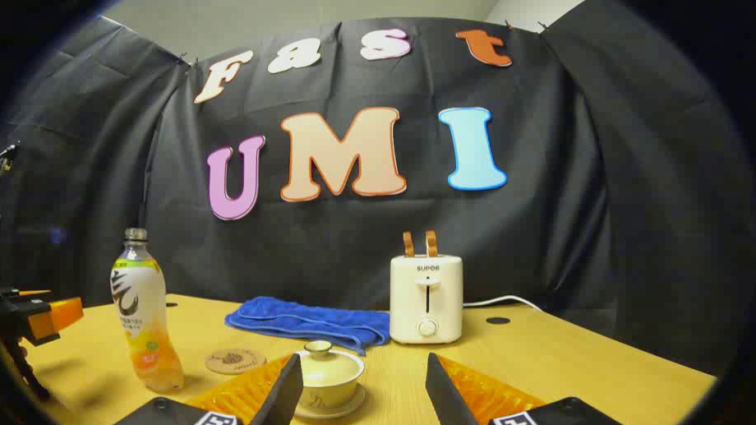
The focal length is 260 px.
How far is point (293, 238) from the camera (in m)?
0.81
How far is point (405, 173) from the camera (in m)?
0.77
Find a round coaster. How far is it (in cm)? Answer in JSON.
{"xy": [235, 360], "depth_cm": 33.9}
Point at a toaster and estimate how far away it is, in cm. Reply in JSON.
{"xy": [425, 298], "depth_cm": 44.6}
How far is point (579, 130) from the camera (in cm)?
58.1
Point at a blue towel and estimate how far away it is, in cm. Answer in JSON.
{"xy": [307, 321], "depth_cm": 51.6}
